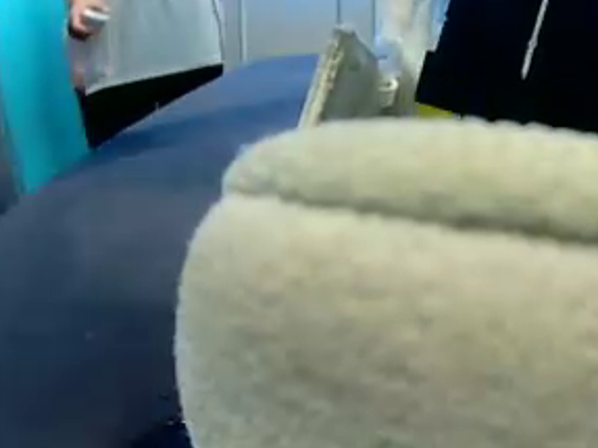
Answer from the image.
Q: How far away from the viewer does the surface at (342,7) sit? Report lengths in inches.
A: 71.7 inches.
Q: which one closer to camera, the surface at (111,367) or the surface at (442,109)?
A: The surface at (442,109).
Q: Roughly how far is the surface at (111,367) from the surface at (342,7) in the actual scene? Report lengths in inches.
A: 76.8 inches.
